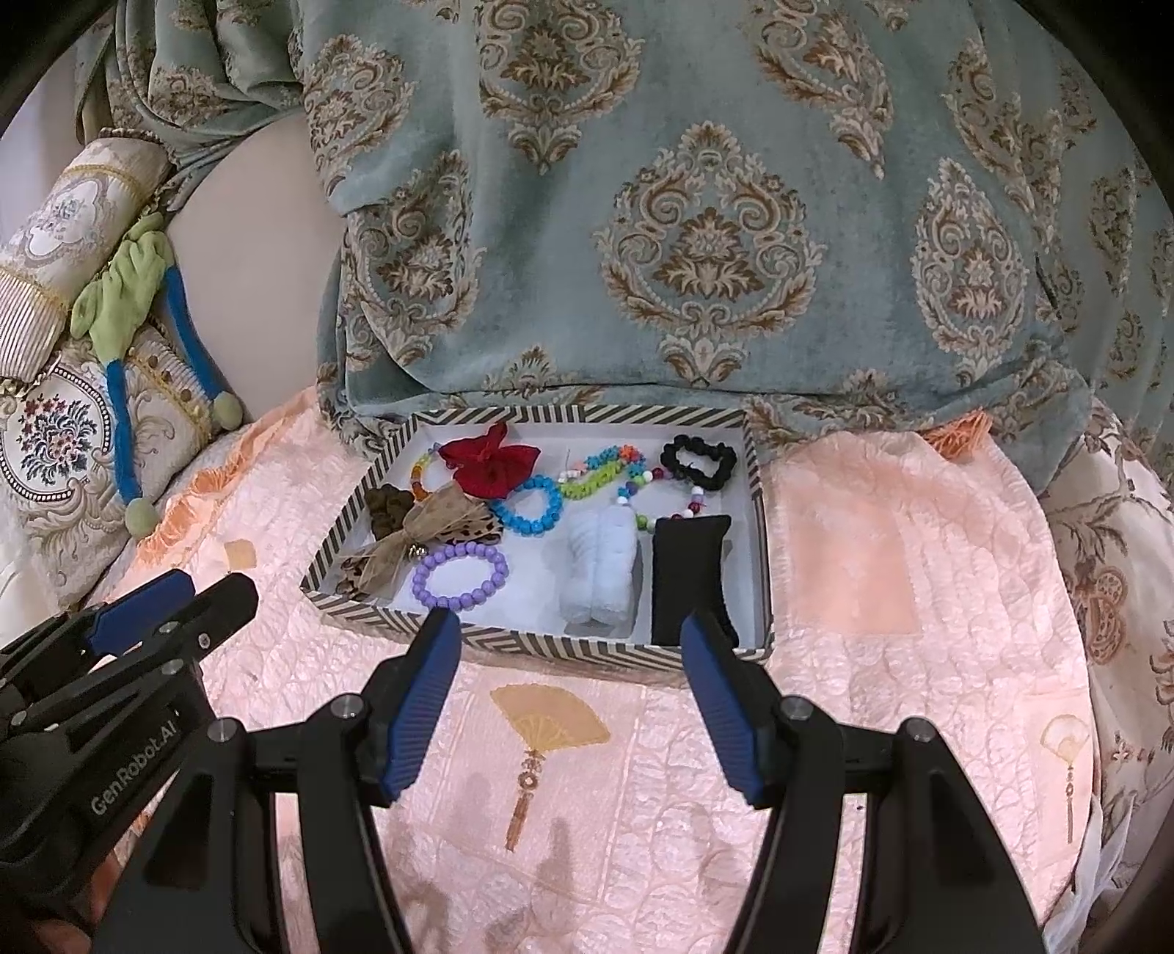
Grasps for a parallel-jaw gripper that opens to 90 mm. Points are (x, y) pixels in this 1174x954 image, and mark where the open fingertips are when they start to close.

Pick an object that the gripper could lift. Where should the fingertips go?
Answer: [[556, 575], [653, 576]]

